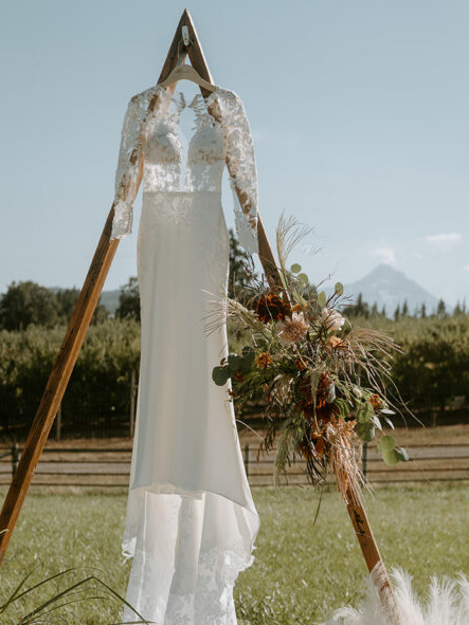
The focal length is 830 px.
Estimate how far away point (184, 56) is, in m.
2.816
